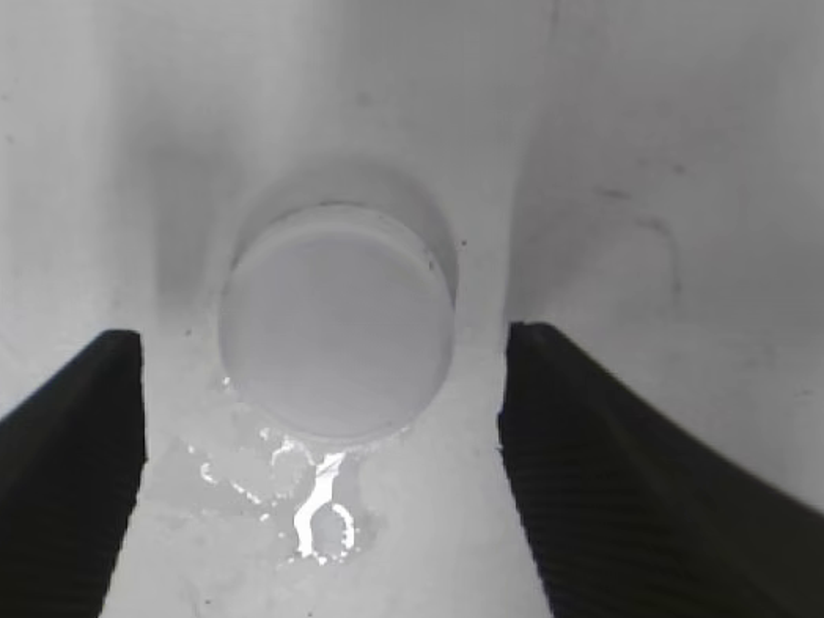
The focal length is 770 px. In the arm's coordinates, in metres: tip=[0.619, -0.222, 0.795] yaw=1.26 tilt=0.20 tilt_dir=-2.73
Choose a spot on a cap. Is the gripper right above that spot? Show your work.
Cap: pixel (334, 329)
Where the gripper would land: (330, 359)
Error right in the picture ≈ 0.001 m
Error up in the picture ≈ 0.004 m
Picture right, in the arm's axes = (cos(yaw), sin(yaw)) = (cos(1.26), sin(1.26)) = (0.306, 0.952)
Picture up, in the arm's axes = (-sin(yaw), cos(yaw)) = (-0.952, 0.306)
Move = error right × picture right + error up × picture up = 0.001 × (0.306, 0.952) + 0.004 × (-0.952, 0.306) = (-0.004, 0.002) m
Target = tip + move = (0.619, -0.222) + (-0.004, 0.002) = (0.615, -0.220) m
Distance to move = √((-0.004)² + 0.002²) = 0.004 m
Lined up (within 0.02 m)? 0.004 < 0.02, so yes
